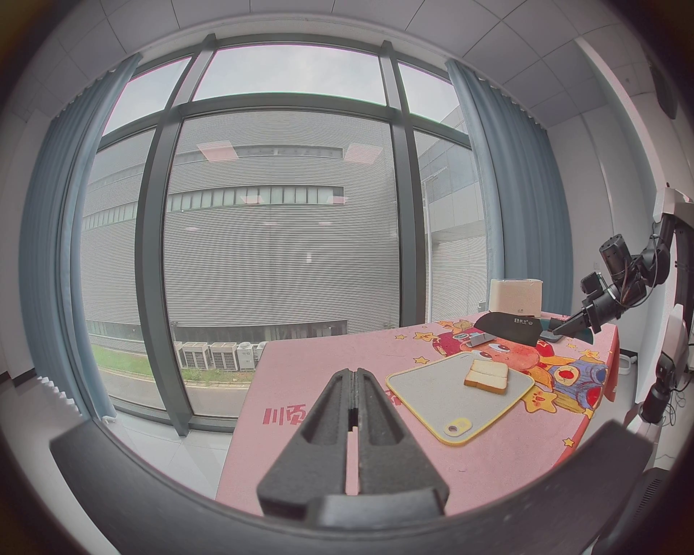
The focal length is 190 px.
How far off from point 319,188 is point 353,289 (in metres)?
0.614

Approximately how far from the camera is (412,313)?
3.365 feet

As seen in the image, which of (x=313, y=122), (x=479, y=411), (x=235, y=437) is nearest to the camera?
(x=235, y=437)

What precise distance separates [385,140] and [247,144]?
875 mm

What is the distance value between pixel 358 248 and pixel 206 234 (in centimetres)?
86.3

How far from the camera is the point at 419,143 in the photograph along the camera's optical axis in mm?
1131

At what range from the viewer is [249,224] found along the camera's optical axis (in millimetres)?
923

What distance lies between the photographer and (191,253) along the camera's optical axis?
2.807 feet

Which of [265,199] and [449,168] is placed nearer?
[265,199]

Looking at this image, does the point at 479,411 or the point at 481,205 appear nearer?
the point at 479,411

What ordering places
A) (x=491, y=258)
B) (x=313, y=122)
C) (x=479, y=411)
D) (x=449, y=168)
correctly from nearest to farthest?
(x=479, y=411) < (x=313, y=122) < (x=491, y=258) < (x=449, y=168)

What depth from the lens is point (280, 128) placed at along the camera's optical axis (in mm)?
912

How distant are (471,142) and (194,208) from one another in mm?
1905

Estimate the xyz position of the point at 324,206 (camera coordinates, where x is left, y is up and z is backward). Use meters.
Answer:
(0.121, 0.392, -1.012)

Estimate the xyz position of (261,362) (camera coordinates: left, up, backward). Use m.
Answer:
(0.208, -0.212, -0.414)

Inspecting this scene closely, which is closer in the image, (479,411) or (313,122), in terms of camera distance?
(479,411)

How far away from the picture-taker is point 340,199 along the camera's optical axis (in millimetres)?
1031

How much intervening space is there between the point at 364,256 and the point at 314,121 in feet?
2.994

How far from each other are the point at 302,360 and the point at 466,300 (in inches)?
51.32

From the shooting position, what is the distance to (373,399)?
61 mm

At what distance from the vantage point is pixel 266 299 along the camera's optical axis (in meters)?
0.971

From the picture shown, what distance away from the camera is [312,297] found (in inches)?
40.50

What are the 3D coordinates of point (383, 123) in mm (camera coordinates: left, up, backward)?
(-257, 1058, -1069)
